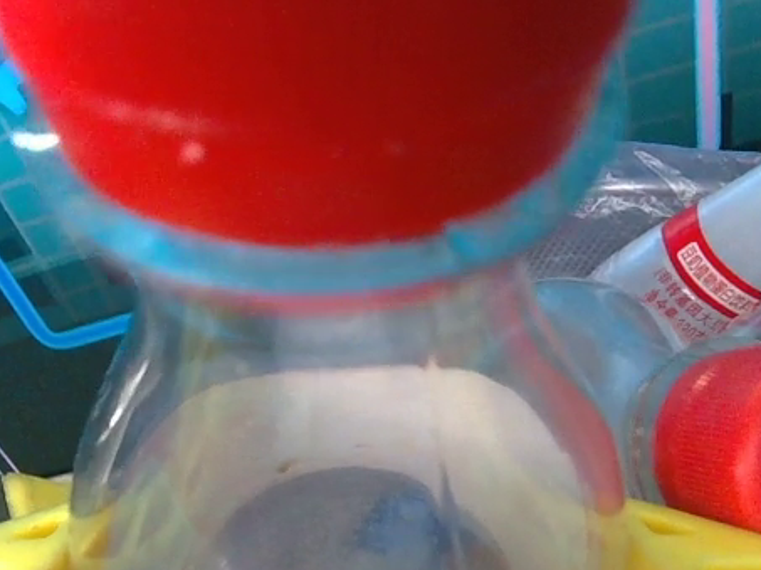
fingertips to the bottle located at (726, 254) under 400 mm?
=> Yes
